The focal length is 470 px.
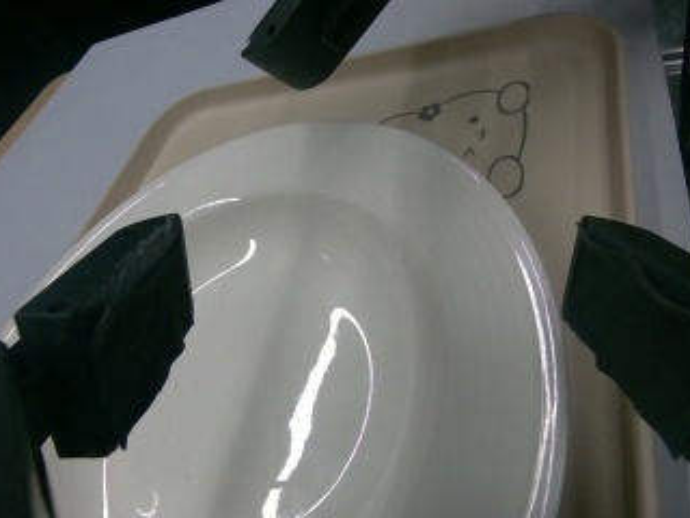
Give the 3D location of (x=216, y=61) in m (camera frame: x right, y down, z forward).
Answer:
(-0.099, -0.153, 0.362)

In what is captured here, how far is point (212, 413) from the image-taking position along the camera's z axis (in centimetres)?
17.6

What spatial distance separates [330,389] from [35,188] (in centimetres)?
32.1

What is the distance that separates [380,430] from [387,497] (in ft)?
0.064

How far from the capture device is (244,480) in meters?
0.156

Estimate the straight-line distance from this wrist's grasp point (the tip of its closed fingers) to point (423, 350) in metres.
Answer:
0.050

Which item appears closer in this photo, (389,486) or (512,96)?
(389,486)

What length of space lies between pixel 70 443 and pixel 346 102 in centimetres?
22.5

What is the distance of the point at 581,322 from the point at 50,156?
1.382ft

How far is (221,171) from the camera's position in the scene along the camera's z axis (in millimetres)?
206

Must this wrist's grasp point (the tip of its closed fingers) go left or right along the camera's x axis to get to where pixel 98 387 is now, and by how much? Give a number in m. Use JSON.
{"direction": "left", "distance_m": 0.046}

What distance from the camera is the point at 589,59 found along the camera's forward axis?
20.5cm

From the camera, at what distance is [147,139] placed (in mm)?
300

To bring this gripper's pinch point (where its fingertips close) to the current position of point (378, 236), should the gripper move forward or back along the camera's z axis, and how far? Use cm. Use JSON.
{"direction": "forward", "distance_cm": 5.4}

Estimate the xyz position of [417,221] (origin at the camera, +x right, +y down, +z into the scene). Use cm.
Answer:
(2.3, -1.2, 15.2)

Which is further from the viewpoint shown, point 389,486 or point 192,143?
point 192,143

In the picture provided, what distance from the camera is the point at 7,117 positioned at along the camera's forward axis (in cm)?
156.1

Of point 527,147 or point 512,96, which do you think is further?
point 512,96

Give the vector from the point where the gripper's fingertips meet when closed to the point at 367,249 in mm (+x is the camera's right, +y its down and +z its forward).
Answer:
(-2, -6, 61)

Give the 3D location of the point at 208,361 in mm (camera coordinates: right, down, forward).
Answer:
(-56, 42, 191)

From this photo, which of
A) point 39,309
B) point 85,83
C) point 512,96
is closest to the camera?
point 39,309

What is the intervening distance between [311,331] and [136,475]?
0.084m

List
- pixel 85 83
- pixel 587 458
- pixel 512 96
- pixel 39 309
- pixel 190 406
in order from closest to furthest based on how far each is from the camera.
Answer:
pixel 39 309 → pixel 587 458 → pixel 190 406 → pixel 512 96 → pixel 85 83

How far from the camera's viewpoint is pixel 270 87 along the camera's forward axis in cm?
28.6

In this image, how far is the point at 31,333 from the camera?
6.4cm

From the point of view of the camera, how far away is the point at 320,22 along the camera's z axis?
124 mm

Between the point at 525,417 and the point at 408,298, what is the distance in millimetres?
61
